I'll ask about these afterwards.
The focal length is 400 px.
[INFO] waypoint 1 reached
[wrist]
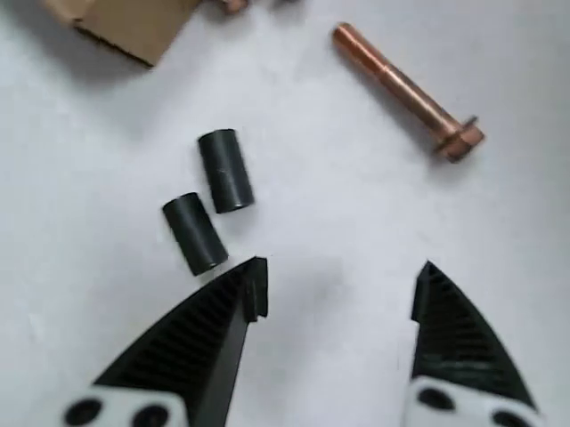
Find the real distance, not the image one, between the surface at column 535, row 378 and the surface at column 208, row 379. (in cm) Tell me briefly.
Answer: Straight line: 14.0 cm.
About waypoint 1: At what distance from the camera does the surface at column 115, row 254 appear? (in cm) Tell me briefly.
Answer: The surface at column 115, row 254 sits about 19.3 cm away.
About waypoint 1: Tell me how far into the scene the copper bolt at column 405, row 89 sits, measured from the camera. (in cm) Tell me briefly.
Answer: Close to 14.9 cm.
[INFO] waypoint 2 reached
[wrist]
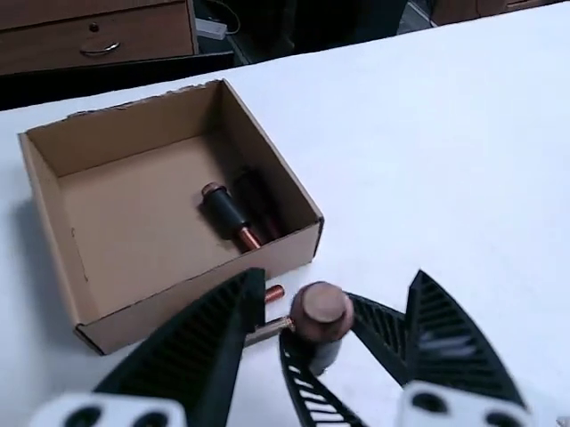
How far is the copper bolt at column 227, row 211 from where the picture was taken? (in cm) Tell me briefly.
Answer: Close to 27.4 cm.
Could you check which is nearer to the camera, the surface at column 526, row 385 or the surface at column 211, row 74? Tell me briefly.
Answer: Pretty sure it's the surface at column 526, row 385.
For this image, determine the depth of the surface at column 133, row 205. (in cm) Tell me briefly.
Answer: 28.4 cm.
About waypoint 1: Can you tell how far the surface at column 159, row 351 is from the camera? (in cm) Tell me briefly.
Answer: Roughly 9.0 cm from the viewpoint.
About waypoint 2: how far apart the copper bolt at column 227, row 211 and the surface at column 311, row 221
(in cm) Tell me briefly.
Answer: Straight line: 6.1 cm.
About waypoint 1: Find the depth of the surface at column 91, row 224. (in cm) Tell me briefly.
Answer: 19.4 cm or so.
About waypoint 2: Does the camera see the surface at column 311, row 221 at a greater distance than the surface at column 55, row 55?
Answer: No
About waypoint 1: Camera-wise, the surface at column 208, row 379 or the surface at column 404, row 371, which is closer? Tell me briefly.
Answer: I'd say the surface at column 208, row 379.
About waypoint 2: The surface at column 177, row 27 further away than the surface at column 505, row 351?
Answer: Yes
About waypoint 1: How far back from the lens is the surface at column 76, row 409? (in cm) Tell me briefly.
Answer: It's roughly 7.2 cm from the lens.
